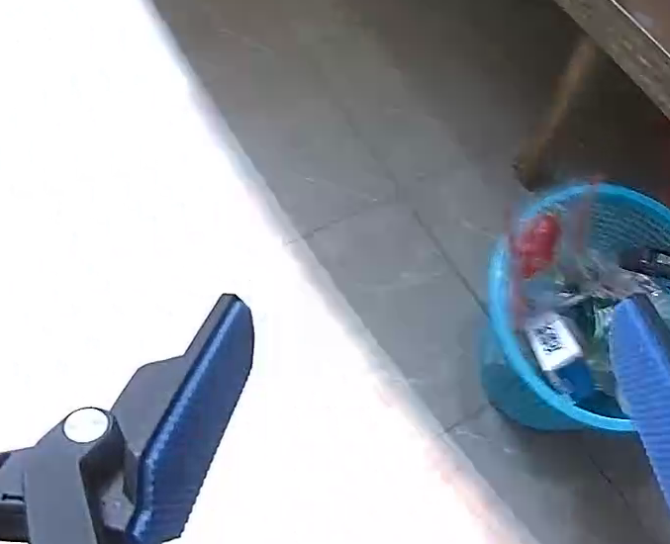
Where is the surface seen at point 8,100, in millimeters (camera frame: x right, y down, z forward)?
(-168, -77, 268)

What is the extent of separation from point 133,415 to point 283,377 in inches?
5.30

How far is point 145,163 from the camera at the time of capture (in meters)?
0.257

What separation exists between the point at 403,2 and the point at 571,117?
0.430 metres

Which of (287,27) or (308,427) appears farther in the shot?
(287,27)

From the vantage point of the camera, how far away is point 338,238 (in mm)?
768

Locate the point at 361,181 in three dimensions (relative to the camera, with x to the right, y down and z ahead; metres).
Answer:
(0.035, -0.120, 0.803)

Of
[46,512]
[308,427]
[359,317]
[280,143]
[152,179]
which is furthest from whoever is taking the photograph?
[280,143]

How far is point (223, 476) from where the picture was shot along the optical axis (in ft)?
0.671

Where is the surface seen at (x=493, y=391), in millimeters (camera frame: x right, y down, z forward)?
(168, 134, 642)

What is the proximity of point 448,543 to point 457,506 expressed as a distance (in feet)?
0.045

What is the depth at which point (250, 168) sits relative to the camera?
0.807 m

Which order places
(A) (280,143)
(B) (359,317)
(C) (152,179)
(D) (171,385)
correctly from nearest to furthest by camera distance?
(D) (171,385)
(C) (152,179)
(B) (359,317)
(A) (280,143)

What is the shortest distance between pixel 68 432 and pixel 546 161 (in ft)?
2.513

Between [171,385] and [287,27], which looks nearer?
[171,385]

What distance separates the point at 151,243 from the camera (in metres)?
0.241

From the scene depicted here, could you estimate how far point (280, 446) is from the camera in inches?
8.23

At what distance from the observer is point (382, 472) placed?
0.676ft

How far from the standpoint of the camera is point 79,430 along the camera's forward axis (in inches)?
3.19

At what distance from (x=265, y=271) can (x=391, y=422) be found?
0.075 meters

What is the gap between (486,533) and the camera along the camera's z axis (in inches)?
7.71

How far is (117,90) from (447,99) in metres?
0.678
